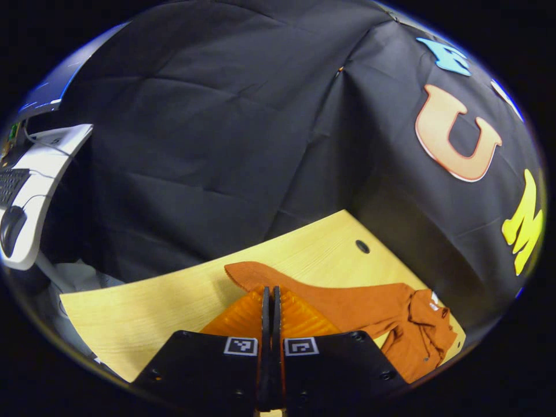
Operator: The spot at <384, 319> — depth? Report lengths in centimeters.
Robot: 22.3
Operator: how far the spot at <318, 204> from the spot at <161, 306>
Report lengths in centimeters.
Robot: 54.6
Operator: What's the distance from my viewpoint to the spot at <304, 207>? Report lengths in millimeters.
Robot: 598
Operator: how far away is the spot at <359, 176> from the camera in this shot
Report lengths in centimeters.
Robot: 49.9
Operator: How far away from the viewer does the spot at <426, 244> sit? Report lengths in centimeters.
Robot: 39.3
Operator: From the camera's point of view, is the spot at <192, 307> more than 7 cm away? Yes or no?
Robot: Yes
